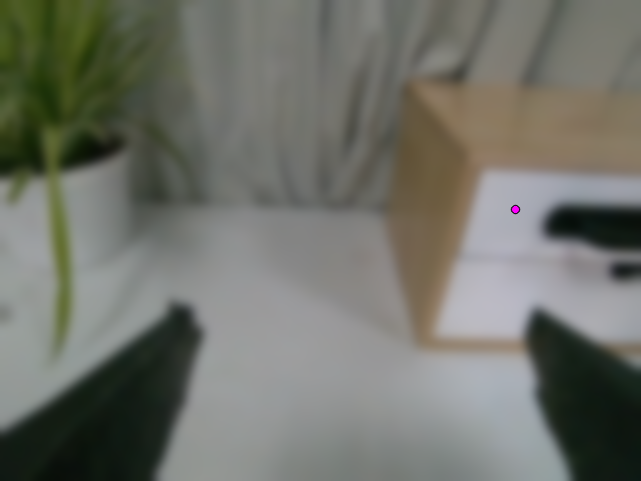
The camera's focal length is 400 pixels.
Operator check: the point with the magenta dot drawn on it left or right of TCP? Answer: Right, judging by the image.
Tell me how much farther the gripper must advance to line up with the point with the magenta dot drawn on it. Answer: 0.208 m in the pointing direction.
